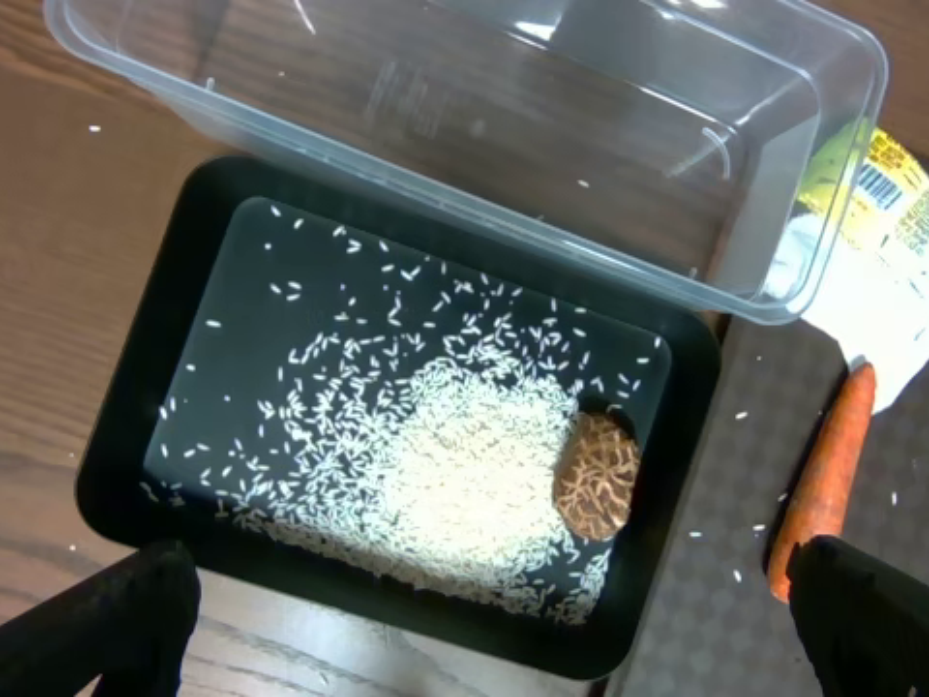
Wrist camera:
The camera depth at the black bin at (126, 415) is 30.3 cm.
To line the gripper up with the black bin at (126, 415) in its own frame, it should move 18.0 cm to the left and 9.0 cm down.
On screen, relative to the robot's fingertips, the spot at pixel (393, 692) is lower.
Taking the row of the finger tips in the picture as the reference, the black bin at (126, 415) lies above it.
